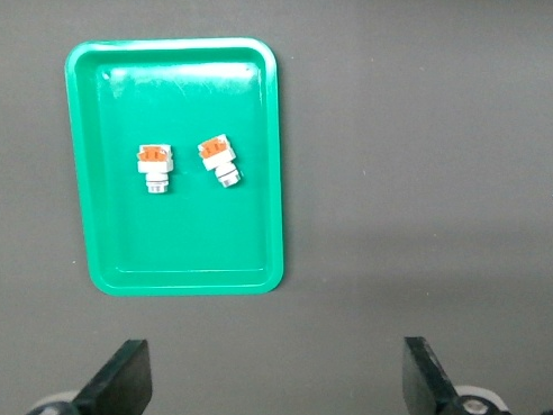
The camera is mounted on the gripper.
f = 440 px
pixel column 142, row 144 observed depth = 59 centimeters
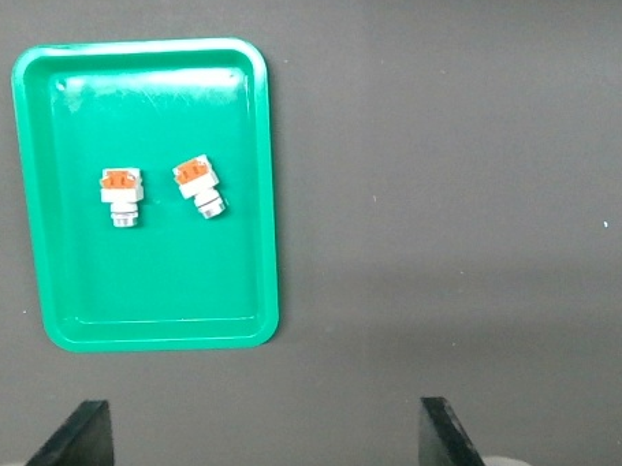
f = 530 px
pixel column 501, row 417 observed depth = 64 centimeters
